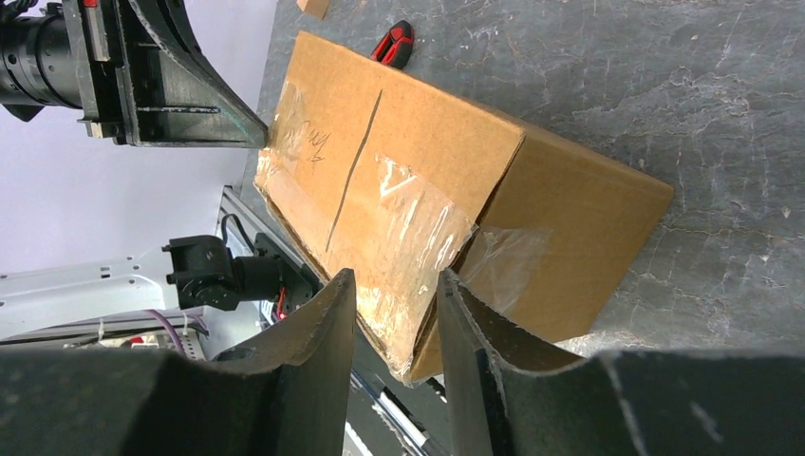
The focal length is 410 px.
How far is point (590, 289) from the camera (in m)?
0.235
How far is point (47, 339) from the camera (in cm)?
61.8
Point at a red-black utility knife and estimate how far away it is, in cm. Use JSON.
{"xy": [392, 51], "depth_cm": 41.5}
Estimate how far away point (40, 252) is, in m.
0.663
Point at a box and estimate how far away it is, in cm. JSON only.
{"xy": [415, 185], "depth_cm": 16.9}
